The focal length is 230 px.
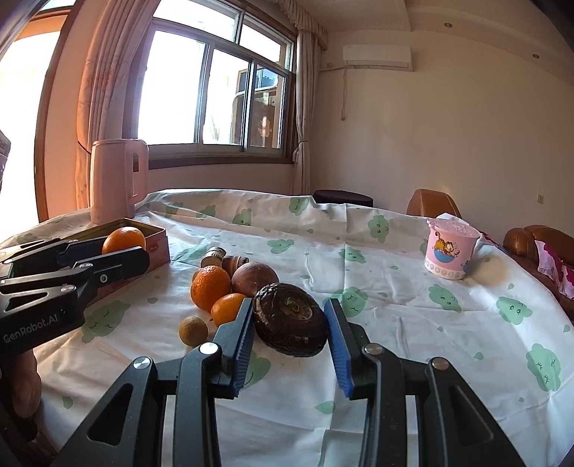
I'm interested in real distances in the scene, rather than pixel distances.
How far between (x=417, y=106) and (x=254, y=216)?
242.1cm

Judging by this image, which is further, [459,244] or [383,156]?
[383,156]

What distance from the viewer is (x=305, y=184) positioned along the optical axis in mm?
2491

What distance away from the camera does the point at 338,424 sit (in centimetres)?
10.6

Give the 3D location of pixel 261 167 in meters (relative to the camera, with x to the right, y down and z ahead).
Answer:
(-0.237, -0.613, 2.063)

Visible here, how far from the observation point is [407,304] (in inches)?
9.60

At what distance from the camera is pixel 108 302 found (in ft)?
0.65

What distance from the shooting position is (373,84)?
2.06m

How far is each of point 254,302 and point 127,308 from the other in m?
0.18

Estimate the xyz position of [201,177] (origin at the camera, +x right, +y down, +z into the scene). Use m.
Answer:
(-0.610, -0.405, 1.533)

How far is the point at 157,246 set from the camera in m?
0.28

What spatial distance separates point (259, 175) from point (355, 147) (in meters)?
1.15

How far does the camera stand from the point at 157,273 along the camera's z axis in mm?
270

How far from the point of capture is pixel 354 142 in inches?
92.90

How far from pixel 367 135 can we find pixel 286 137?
0.90m

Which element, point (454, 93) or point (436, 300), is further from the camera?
point (454, 93)

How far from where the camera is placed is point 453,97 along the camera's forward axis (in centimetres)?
162.4

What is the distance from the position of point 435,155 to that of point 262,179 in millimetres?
1810

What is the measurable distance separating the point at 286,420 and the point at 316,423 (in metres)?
0.02

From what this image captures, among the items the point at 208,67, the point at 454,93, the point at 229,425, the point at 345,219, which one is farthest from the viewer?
the point at 454,93

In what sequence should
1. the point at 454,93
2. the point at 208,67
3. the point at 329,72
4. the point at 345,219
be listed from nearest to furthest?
the point at 345,219 → the point at 208,67 → the point at 454,93 → the point at 329,72

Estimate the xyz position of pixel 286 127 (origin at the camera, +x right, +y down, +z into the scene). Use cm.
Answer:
(-0.4, -115.1, 229.5)

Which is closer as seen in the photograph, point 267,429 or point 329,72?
point 267,429
